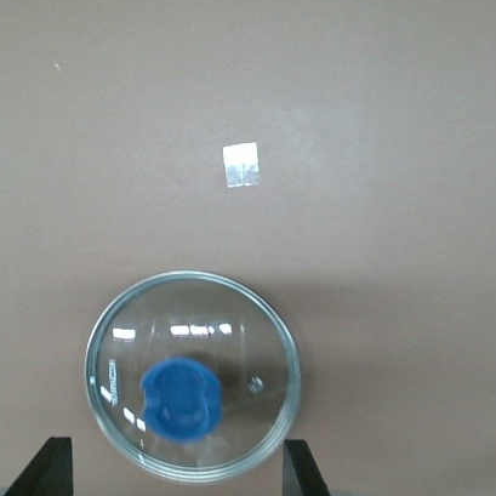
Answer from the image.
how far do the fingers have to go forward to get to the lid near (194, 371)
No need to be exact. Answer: about 16 centimeters
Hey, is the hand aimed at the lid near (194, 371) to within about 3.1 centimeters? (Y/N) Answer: Y
